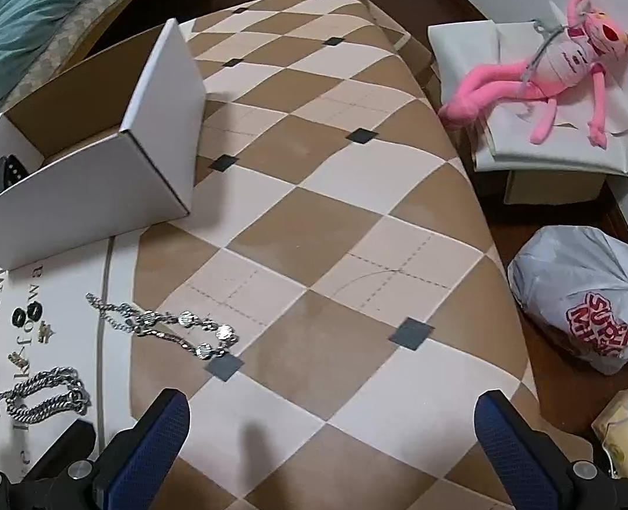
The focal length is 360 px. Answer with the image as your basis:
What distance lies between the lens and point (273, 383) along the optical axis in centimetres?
14.5

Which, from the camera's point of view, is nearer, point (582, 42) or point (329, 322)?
point (329, 322)

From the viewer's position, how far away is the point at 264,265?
0.172m

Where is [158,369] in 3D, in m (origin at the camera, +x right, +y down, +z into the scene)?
(-0.076, 0.053, 0.156)

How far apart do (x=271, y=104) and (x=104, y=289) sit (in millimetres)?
156

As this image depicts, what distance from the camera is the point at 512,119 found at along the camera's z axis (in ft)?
1.683

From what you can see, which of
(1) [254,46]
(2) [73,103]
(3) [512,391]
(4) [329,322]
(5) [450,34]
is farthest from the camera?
(5) [450,34]

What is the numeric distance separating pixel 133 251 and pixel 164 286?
0.118 ft

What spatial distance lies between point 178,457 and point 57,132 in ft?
0.903

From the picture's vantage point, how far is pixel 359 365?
14.1 cm

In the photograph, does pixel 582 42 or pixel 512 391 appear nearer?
pixel 512 391

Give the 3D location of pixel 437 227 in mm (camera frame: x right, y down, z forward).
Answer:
(58, -14, 164)

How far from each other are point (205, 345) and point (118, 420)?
0.063 m

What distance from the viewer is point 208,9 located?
52.92 inches

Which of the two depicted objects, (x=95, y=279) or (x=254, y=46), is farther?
(x=254, y=46)

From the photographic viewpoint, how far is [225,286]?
17.0 centimetres

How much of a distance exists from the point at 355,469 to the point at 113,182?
171mm

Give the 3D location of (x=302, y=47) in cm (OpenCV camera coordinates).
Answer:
(-1.1, -17.0, 25.9)

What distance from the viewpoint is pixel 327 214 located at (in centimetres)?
17.9

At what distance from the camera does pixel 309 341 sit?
151 mm

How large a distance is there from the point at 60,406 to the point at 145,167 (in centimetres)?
13.9

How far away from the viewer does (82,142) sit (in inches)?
9.99

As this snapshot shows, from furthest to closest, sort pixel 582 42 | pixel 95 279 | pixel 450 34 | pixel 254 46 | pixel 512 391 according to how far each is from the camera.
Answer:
pixel 450 34 > pixel 582 42 > pixel 254 46 > pixel 95 279 > pixel 512 391
